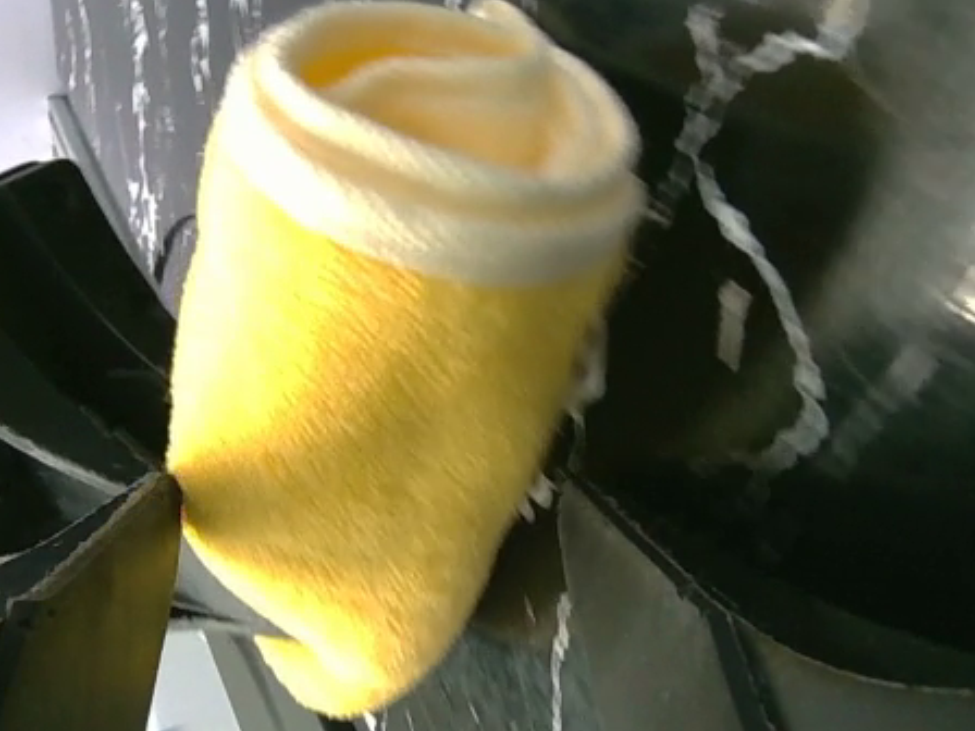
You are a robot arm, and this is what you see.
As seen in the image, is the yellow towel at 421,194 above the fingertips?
yep
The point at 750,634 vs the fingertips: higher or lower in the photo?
lower
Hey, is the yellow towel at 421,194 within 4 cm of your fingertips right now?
nope
